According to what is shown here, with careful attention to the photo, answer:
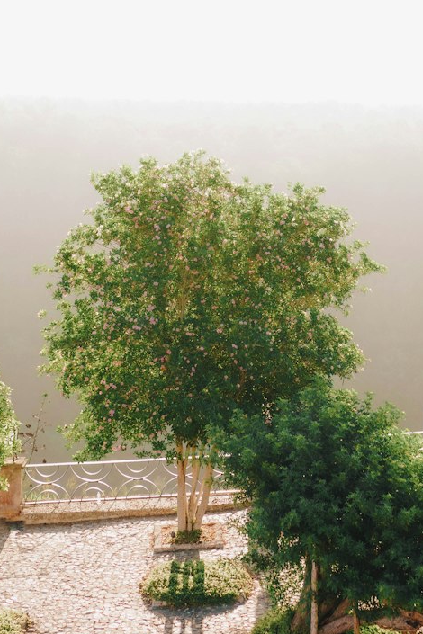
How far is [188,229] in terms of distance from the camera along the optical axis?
13.0 meters

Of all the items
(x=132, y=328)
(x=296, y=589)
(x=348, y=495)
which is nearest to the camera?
(x=348, y=495)

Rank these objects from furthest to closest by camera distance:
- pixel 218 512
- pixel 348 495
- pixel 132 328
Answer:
pixel 218 512 > pixel 132 328 > pixel 348 495

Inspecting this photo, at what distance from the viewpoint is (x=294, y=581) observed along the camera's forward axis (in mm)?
10706

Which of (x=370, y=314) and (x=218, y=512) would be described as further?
(x=370, y=314)

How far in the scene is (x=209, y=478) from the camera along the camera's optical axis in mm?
14509

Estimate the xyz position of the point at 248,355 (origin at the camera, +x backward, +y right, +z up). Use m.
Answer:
(-12.13, 0.63, -0.59)

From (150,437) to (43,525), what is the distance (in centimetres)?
568

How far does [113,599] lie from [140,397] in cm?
351

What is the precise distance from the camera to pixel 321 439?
9.10 metres

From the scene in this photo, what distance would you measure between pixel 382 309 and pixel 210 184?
1595 inches

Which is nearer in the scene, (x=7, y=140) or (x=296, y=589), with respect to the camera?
(x=296, y=589)

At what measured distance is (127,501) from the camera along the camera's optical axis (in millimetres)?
18020

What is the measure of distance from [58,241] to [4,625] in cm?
4140

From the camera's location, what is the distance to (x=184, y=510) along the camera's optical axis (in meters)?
15.8

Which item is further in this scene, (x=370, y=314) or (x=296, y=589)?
(x=370, y=314)

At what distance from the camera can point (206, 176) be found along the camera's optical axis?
1318 centimetres

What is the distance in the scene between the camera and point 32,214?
5207 centimetres

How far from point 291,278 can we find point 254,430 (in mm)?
3837

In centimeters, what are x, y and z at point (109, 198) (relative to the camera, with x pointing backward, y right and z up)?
(-1303, -185, 219)

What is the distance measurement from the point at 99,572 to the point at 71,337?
4.59 meters

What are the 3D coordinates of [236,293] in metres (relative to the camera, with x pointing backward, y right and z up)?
(-12.59, 0.44, 0.45)

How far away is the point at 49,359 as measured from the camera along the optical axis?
14470 millimetres
